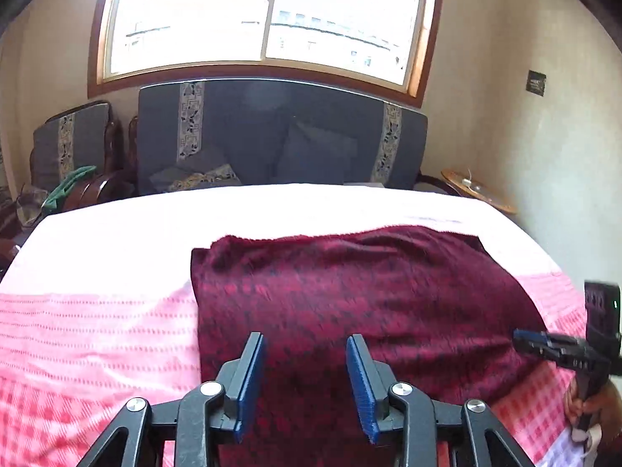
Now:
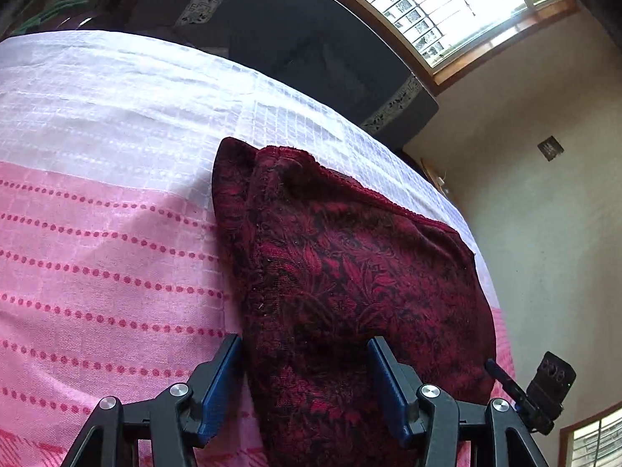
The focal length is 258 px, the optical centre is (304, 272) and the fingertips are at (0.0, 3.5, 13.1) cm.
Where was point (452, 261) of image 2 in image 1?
[400, 253]
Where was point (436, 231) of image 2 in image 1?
[372, 237]
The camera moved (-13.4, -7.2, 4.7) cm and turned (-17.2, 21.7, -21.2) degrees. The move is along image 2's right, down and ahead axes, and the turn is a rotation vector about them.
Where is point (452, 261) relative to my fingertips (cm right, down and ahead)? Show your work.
Same point in image 1: (400, 253)
Lens distortion: too large to triangulate
Estimated depth ≈ 22.3 cm
Right of the camera ≈ 14.6 cm
Down from the camera ≈ -1.1 cm
Offset = (right, down, depth) − fingertips = (14.6, -1.1, 22.3) − (0.0, 3.5, 13.1) = (14.6, -4.6, 9.2) cm
Between the fingers? no
